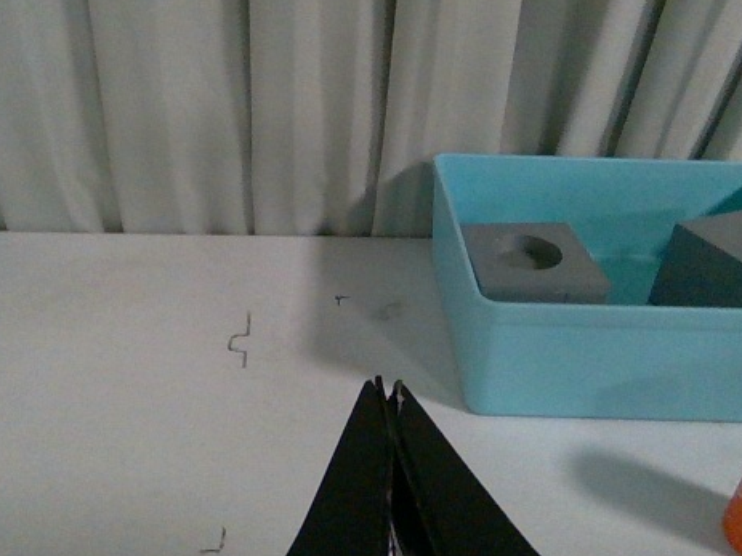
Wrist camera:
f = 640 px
Compute the lateral displacement of the box at pixel [696, 378] from the center of the fingertips. No need to be exact.
right 244 millimetres

Estimate the camera's range to the box at pixel [696, 378]. No need to be exact.
about 420 millimetres

